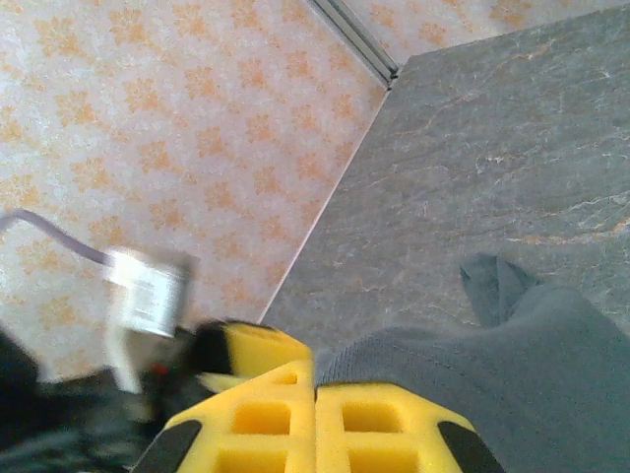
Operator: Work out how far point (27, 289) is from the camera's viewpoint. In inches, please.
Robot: Point (27, 289) sits about 22.1in away.
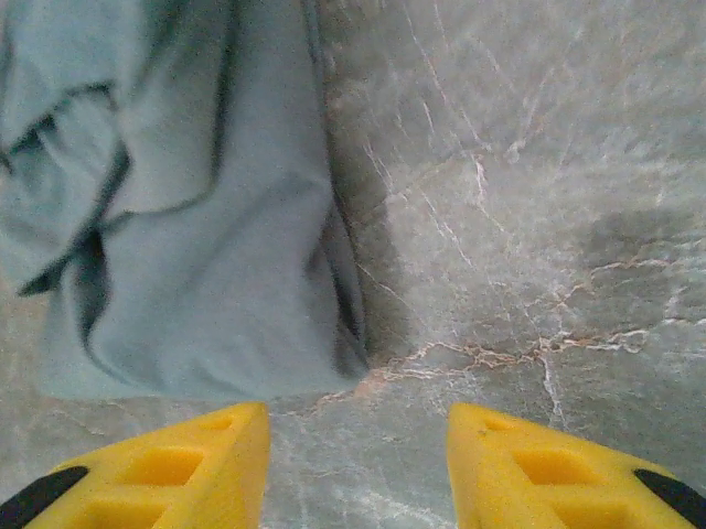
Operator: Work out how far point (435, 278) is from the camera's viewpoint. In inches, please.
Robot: Point (435, 278) sits about 5.7in away.
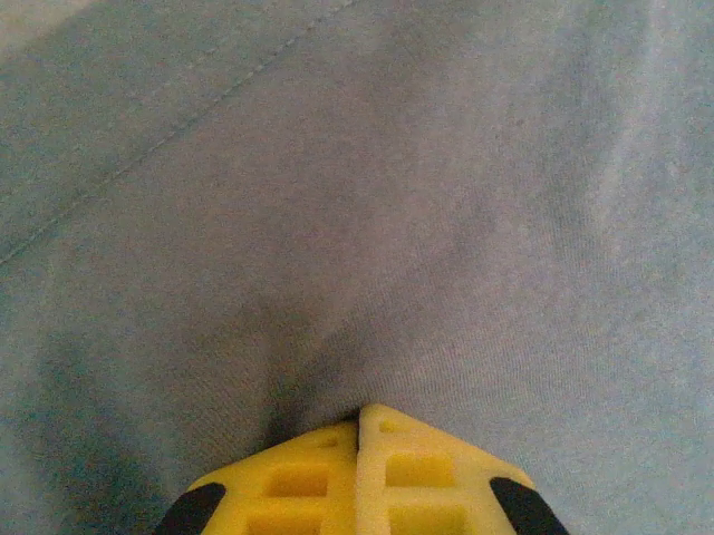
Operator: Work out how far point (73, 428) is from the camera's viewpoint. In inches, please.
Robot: Point (73, 428) sits about 3.1in away.
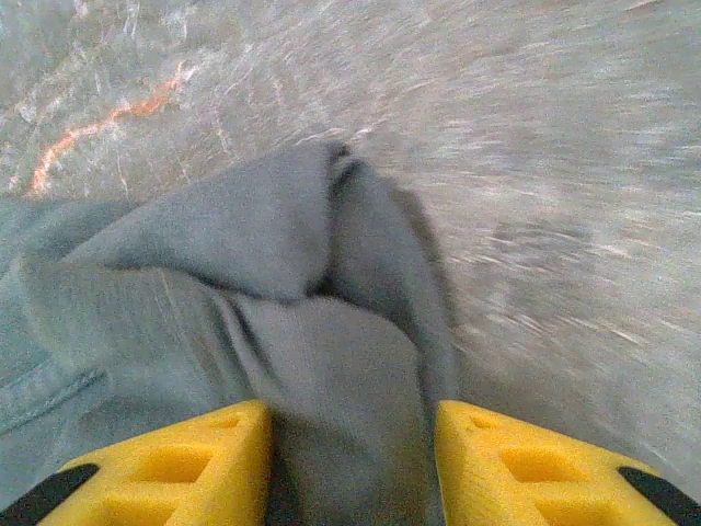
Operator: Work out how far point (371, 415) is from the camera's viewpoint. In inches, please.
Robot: Point (371, 415) sits about 3.5in away.
